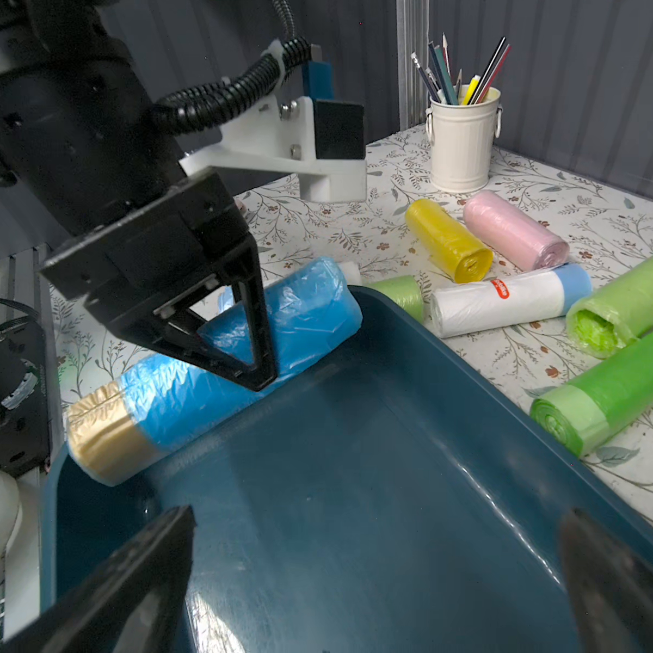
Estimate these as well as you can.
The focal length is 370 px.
Which direction and how far sideways to align the fingertips with the white roll seen at column 534, row 295? Answer: Relative to the jaws, the side-to-side position of the white roll seen at column 534, row 295 is 142 mm right.
How far does the hand need to go straight ahead to be even with the white roll seen at column 534, row 295? Answer: Depth-wise, along the approach, the white roll seen at column 534, row 295 lies in front of the fingers by 253 mm.
